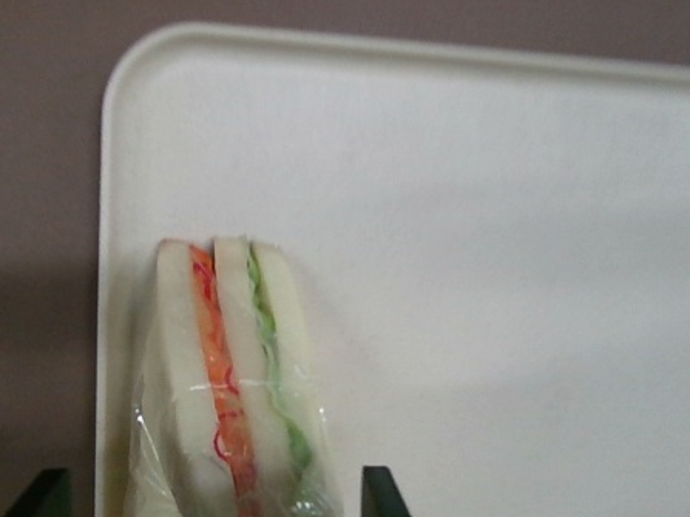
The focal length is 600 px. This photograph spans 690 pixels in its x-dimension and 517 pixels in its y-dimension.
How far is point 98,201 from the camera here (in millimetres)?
224

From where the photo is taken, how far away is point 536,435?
10.75 inches

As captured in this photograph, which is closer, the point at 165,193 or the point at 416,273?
the point at 165,193

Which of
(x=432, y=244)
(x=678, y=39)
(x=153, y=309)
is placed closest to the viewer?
(x=153, y=309)

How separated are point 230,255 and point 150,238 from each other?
0.033 meters

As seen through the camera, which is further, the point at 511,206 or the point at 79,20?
the point at 511,206

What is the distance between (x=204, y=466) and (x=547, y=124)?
8.01 inches

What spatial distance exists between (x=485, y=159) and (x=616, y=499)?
167mm

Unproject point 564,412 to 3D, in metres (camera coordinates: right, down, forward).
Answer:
(0.097, 0.069, 0.277)

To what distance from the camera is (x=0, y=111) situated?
0.700 feet

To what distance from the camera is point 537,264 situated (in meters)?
0.271

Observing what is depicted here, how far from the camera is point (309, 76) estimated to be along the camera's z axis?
24.1 cm

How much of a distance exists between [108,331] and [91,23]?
0.387ft

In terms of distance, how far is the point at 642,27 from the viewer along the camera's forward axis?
0.281 m

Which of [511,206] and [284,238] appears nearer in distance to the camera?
[284,238]

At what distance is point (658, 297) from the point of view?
0.946 feet

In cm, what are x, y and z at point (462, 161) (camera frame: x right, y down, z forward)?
(5.0, -4.2, 25.9)

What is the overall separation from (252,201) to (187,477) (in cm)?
11.2

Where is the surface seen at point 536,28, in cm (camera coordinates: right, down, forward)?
(8.4, -10.1, 26.7)

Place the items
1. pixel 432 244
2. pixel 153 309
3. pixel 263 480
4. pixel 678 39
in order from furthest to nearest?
pixel 678 39 → pixel 432 244 → pixel 153 309 → pixel 263 480

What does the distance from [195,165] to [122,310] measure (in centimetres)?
6.3

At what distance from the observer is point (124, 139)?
223mm

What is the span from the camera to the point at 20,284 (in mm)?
219
